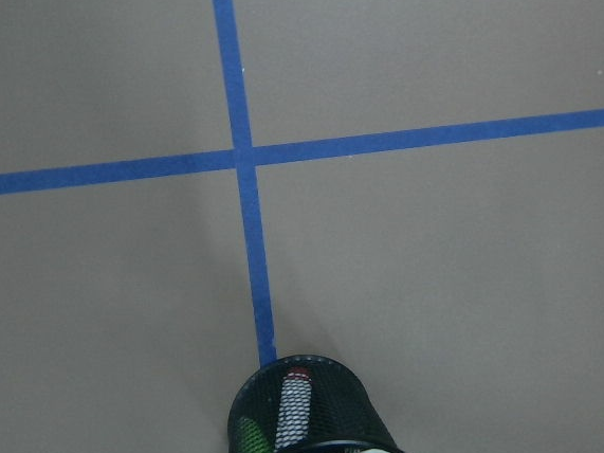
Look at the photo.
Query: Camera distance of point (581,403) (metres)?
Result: ~0.302 m
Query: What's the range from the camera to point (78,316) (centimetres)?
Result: ~25.6 cm
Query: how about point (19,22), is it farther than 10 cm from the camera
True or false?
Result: true
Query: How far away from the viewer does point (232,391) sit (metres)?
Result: ~0.271 m
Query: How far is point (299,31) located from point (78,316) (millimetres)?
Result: ~189 mm
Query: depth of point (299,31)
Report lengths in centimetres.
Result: ~25.6 cm
